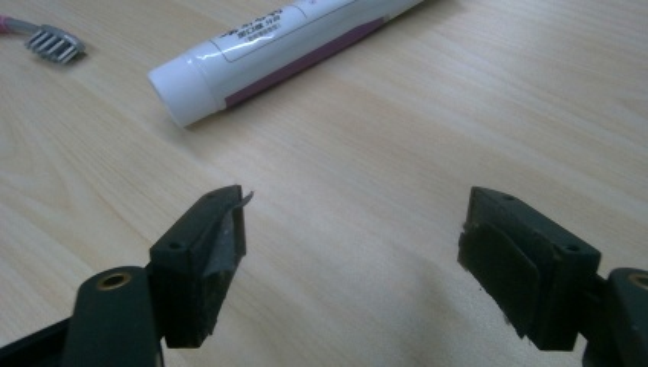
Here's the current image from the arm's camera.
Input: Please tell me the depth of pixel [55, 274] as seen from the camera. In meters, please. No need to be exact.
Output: 0.13 meters from the camera.
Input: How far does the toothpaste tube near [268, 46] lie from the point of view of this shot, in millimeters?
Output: 151 millimeters, roughly.
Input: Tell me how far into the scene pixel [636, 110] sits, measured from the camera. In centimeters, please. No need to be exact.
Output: Somewhere near 16 centimeters.
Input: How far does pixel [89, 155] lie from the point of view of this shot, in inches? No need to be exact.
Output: I'd estimate 6 inches.
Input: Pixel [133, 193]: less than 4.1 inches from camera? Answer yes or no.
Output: no
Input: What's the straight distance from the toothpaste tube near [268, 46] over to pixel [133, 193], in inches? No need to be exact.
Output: Looks like 3 inches.
